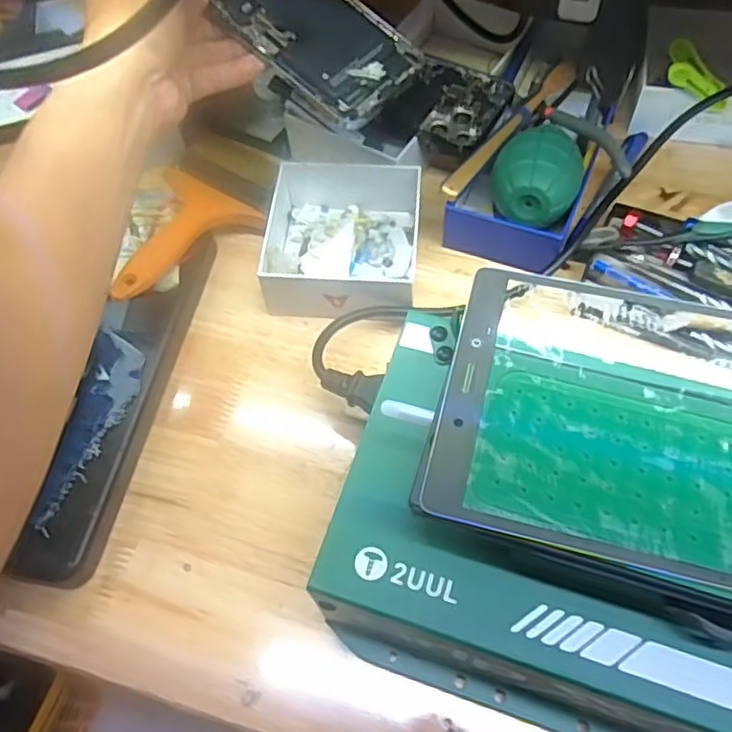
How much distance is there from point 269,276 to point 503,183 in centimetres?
16.6

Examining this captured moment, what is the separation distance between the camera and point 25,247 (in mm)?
292

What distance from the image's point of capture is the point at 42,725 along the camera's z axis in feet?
2.633

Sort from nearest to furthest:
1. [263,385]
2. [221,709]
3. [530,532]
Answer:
[530,532] < [221,709] < [263,385]

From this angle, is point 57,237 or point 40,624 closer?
point 57,237

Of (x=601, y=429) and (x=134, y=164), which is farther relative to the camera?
(x=134, y=164)

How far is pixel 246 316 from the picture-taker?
457 millimetres

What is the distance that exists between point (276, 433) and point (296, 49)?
9.49 inches

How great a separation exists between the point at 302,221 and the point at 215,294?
8.5 centimetres

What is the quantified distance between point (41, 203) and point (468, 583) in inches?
10.03

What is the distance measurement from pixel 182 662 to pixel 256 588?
0.053 metres

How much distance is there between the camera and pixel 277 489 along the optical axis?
1.299 feet

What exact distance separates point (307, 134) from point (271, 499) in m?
0.274

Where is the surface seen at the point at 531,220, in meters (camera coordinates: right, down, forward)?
(0.110, -0.096, 0.432)

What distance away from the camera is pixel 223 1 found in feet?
1.340

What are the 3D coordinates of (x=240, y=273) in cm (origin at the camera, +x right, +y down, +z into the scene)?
(-9.2, -6.8, 47.8)

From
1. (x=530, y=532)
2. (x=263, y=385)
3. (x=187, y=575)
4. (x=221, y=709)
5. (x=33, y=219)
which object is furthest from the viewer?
(x=263, y=385)

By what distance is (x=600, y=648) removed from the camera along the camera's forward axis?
0.261 m

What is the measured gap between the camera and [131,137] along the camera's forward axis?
13.27 inches

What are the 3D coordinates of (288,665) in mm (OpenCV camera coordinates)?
(-41, 157, 347)

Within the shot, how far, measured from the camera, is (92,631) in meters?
0.360

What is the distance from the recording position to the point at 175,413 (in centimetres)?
43.1

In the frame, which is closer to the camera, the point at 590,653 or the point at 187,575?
the point at 590,653
